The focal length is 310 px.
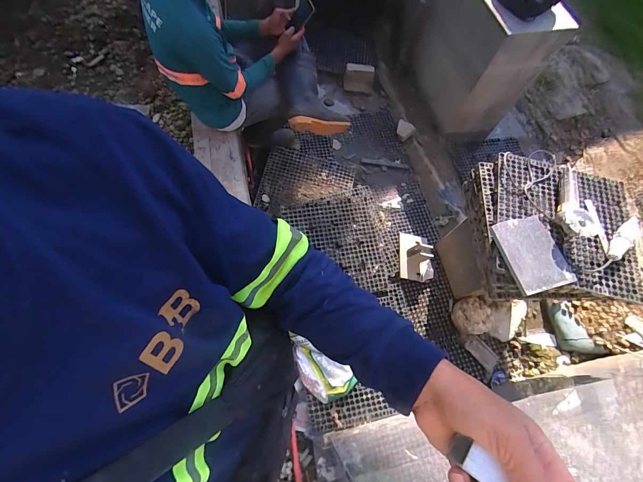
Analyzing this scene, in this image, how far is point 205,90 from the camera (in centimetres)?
129.8

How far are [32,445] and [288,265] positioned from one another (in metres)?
0.256

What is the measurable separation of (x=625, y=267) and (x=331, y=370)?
1.117 m

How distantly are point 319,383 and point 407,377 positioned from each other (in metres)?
1.095

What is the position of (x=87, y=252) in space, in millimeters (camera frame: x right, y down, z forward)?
(-140, 7, 185)

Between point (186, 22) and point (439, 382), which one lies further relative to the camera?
point (186, 22)

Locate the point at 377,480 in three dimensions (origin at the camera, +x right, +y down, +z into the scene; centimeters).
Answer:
(21.0, 90.4, 117.1)

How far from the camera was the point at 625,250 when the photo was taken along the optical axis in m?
1.038

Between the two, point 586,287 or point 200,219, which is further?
point 586,287

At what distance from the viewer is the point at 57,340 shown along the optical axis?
16.4 centimetres

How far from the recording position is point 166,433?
0.833 feet

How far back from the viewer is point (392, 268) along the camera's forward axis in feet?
5.132

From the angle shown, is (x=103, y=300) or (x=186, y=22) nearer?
(x=103, y=300)

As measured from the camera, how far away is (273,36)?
1426mm

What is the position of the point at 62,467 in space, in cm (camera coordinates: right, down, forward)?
(-14.6, 12.8, 17.4)

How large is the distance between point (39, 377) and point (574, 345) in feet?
6.268

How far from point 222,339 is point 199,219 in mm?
115

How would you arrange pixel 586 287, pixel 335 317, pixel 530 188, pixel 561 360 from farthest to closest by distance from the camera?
pixel 561 360 → pixel 530 188 → pixel 586 287 → pixel 335 317

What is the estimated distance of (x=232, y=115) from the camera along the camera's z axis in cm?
137.7

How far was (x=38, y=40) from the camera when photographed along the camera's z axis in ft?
6.391

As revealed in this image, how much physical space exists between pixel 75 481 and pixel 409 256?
1470mm

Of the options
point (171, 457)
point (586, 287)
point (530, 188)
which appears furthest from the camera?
point (530, 188)

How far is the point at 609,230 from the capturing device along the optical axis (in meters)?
1.111
